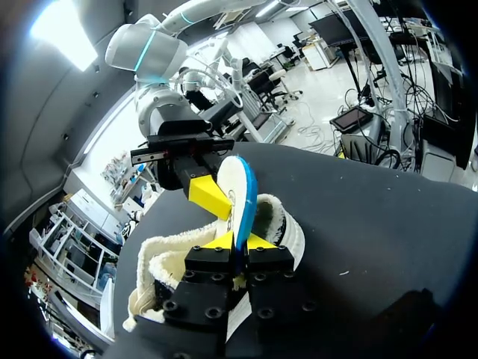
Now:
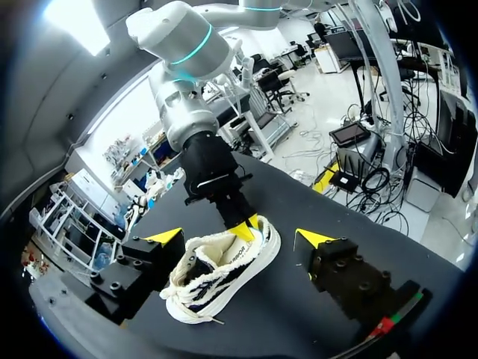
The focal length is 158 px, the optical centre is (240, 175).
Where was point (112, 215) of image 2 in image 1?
[114, 234]
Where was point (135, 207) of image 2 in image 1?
[132, 223]
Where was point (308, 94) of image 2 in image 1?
[301, 92]
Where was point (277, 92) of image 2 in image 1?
[270, 94]
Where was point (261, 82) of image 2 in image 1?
[252, 84]
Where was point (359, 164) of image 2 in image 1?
[366, 148]
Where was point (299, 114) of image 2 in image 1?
[294, 112]
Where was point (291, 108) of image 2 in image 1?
[286, 107]
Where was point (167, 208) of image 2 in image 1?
[155, 215]
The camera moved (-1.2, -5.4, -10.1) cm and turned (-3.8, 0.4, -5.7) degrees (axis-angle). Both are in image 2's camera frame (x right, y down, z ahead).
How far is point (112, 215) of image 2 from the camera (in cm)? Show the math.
Same point in image 1: (114, 234)
Lens distortion: too large to triangulate
Depth by eye ≈ 275.1 cm
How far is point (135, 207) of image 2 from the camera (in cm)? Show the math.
Same point in image 1: (132, 223)
Lens distortion: too large to triangulate
Depth by eye ≈ 123.4 cm
